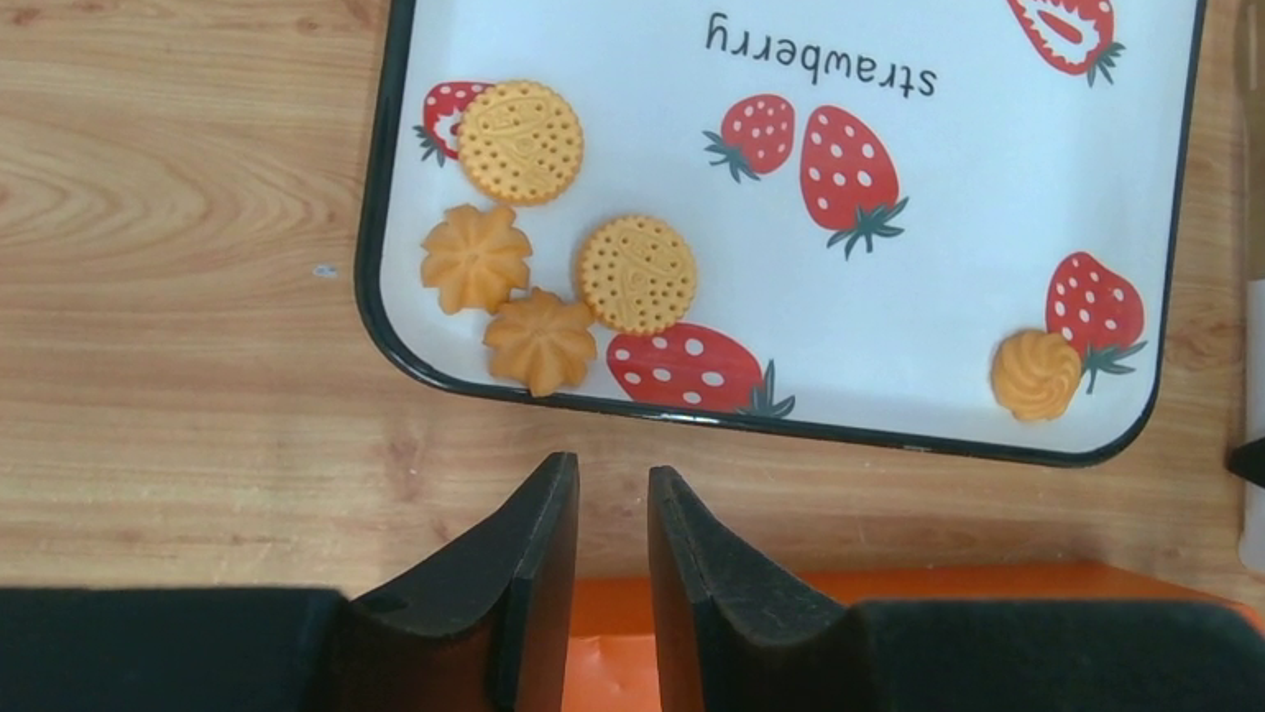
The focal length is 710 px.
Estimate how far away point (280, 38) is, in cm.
26.9
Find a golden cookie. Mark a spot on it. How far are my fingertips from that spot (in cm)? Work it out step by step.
Where the fingertips would meet: pixel (606, 476), depth ≈ 14.9 cm
Golden cookie: pixel (518, 129), depth ≈ 27.5 cm
Forward = object depth − fingertip depth = 27.5 − 14.9 = 12.6 cm
Right of the fingertips ≈ -3.5 cm
Down from the fingertips ≈ -11.9 cm
Straight-line distance = √(forward² + right² + down²) = √(12.6² + (-3.5)² + (-11.9)²) = 17.7 cm
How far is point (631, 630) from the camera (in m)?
0.234
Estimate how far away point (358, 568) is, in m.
0.276
